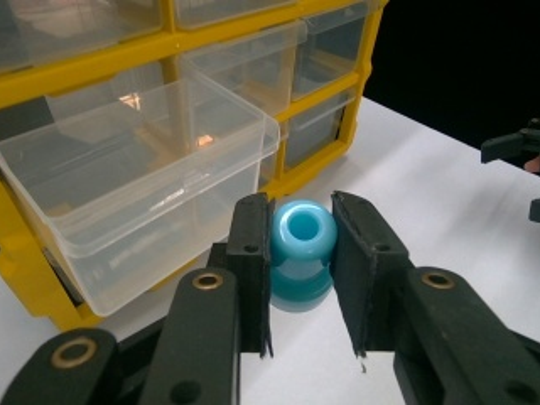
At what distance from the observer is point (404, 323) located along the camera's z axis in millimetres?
72

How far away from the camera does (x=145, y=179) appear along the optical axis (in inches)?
5.90

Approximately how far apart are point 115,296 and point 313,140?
310 mm

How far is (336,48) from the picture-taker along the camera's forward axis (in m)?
0.373

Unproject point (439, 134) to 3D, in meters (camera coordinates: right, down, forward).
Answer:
(0.257, -0.104, 0.561)

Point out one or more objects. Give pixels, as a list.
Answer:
- blue spool (302, 253)

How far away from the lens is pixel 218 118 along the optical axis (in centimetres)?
22.2

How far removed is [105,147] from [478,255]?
1.243 ft

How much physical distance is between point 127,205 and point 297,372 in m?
0.216

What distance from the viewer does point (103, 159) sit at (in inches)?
8.12

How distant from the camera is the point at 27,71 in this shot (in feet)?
0.574

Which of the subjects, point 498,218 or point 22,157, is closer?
point 22,157

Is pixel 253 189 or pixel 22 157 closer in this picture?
pixel 22 157

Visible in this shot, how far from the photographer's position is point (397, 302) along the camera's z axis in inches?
2.91

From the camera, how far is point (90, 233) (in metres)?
0.135

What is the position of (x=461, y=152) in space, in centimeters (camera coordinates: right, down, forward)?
(27.5, -7.2, 53.1)

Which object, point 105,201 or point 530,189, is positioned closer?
point 105,201

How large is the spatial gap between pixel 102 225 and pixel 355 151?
427 millimetres
